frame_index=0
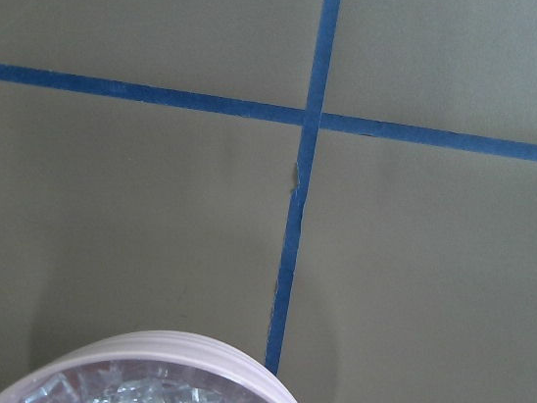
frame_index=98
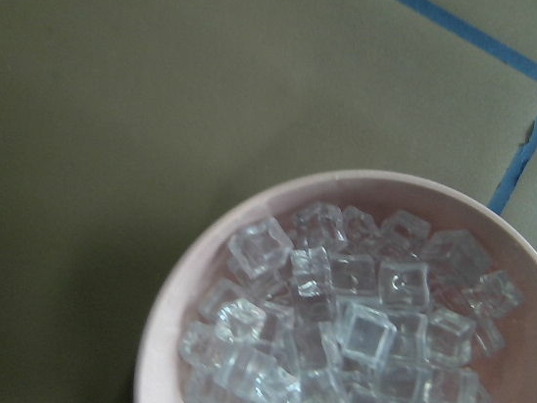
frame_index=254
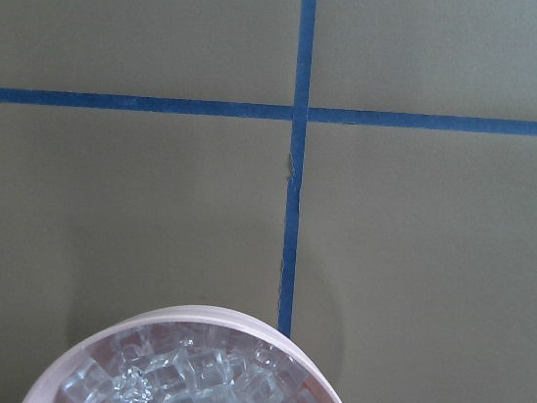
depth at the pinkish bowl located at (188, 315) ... 24.2 cm
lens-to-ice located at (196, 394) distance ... 28.2 cm
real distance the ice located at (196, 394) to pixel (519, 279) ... 24.8 cm
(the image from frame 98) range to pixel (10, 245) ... 29.6 cm
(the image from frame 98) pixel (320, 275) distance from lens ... 23.9 cm
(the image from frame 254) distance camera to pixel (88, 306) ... 34.0 cm
